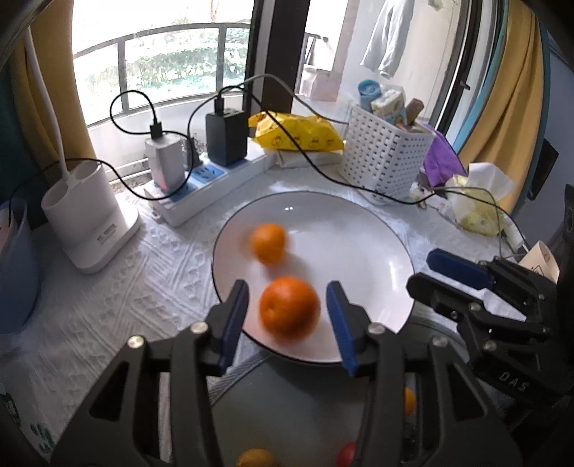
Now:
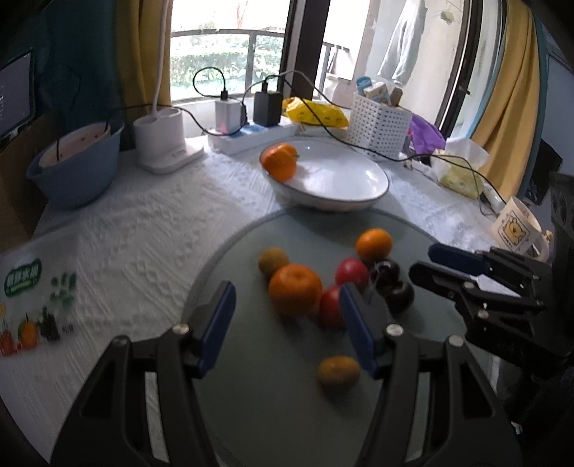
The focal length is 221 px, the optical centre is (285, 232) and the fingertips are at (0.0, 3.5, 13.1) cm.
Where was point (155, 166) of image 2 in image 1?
[78, 265]
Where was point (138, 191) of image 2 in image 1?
[67, 309]
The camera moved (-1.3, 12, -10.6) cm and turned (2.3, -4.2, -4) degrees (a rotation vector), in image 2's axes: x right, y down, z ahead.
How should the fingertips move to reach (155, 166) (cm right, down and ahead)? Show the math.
Same point in image 1: (78, 265)
Lens distortion: too large to triangulate
Depth ≈ 26.8 cm
Right of the camera ≈ -18.9 cm
Down from the camera ≈ -9.5 cm
From the fingertips = (right, down, depth) − fingertips = (-18.9, -9.5, 26.8) − (0.0, 3.5, 13.1) = (-18.9, -13.0, 13.7) cm
Between the fingers? no
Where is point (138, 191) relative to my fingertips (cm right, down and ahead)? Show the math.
Same point in image 1: (67, 309)
Lens distortion: too large to triangulate
Depth ≈ 24.1 cm
Right of the camera ≈ -19.6 cm
Down from the camera ≈ -5.5 cm
From the fingertips = (right, down, depth) − fingertips = (-19.6, -5.5, 24.1) − (0.0, 3.5, 13.1) = (-19.6, -9.0, 11.0) cm
Between the fingers? no
